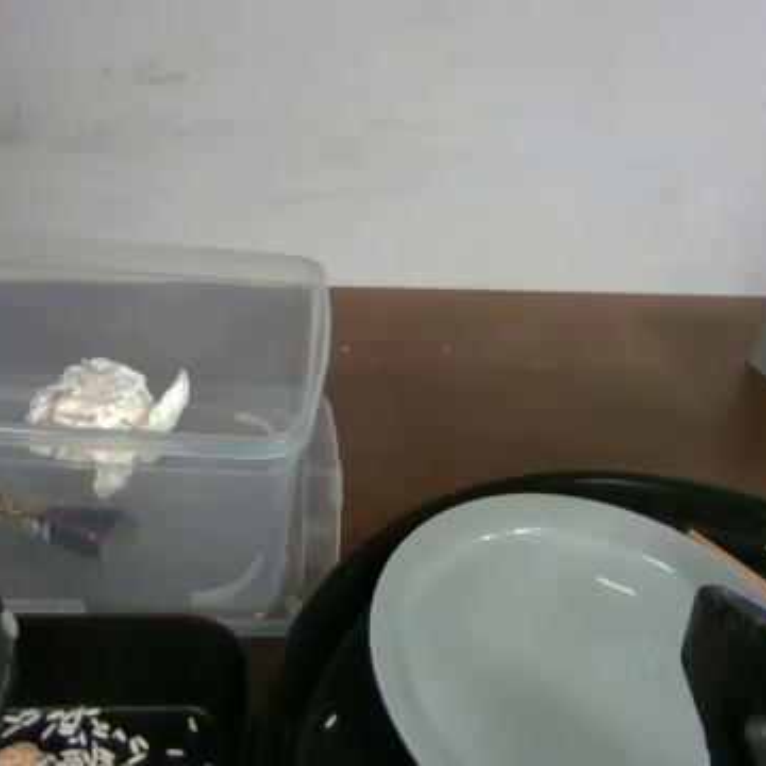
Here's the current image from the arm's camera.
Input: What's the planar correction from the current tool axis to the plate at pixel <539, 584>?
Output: Go 8.8 centimeters right and 15.7 centimeters down.
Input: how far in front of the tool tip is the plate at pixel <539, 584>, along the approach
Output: About 18.2 centimeters along the axis.
